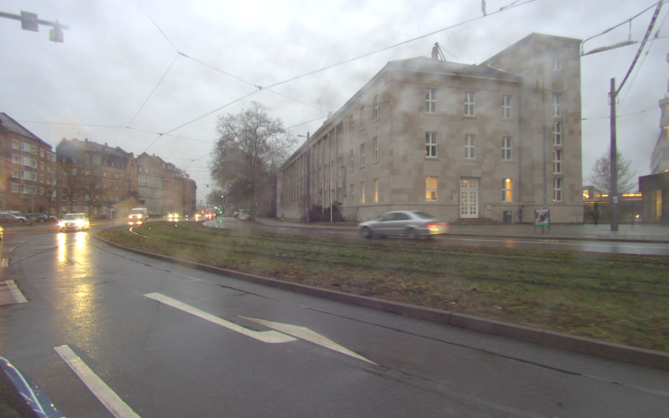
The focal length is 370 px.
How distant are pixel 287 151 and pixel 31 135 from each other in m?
60.6

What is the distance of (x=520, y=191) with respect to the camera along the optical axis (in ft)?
106

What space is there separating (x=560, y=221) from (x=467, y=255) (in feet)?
81.2

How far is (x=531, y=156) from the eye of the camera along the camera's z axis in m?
31.3

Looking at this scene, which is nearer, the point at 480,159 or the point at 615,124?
the point at 615,124

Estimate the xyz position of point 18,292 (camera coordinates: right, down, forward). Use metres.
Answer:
(-6.04, 1.55, 6.86)

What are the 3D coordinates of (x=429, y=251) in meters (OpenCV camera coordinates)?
(3.21, 1.41, 12.66)

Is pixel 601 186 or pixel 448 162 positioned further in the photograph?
pixel 601 186

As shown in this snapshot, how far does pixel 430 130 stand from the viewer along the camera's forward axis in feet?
98.4

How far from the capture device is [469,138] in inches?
1228

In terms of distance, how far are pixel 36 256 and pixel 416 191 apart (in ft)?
79.0

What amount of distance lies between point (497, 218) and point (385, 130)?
39.2 ft

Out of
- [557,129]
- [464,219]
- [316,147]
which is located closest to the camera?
[464,219]

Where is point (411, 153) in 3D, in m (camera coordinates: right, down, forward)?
(6.07, -4.29, 29.48)

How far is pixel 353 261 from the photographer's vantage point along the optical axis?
33.1 feet

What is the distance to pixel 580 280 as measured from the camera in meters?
7.20

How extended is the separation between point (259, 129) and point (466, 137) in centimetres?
3010

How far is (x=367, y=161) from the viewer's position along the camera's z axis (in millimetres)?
33686

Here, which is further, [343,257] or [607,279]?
[343,257]

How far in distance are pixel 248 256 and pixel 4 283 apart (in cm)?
586

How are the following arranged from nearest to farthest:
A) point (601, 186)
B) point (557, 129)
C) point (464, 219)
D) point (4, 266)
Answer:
1. point (4, 266)
2. point (464, 219)
3. point (557, 129)
4. point (601, 186)

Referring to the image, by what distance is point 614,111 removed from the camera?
73.9 ft

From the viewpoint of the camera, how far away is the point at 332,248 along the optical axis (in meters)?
14.4
